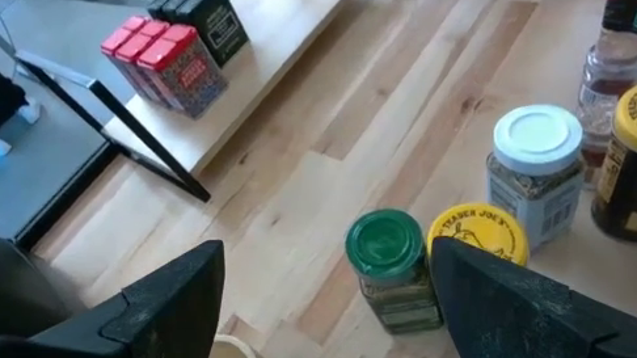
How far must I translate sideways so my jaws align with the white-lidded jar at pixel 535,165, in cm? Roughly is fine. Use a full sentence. The left/right gap between the gripper fingers and the white-lidded jar at pixel 535,165 measures 13 cm to the right.
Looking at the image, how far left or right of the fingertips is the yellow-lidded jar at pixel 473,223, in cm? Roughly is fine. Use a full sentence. The lateral move that lines the hand up with the yellow-lidded jar at pixel 473,223 is 9 cm to the right.
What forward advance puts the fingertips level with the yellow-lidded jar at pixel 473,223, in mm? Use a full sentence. The yellow-lidded jar at pixel 473,223 lies ahead of the gripper tips, along the gripper axis, by 109 mm.
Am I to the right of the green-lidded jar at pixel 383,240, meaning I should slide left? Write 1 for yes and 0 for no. 0
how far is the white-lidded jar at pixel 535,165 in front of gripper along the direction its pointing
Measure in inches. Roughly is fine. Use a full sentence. The along-axis distance from the fingertips to the white-lidded jar at pixel 535,165 works out to 5 in.
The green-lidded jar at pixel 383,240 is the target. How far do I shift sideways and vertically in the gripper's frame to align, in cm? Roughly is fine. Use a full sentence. To line the gripper up with the green-lidded jar at pixel 383,240 in its own frame, it should move 5 cm to the right and 6 cm down.
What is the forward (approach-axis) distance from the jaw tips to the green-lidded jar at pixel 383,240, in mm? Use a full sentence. In the pointing direction, the distance still to close between the jaws and the green-lidded jar at pixel 383,240 is 121 mm.
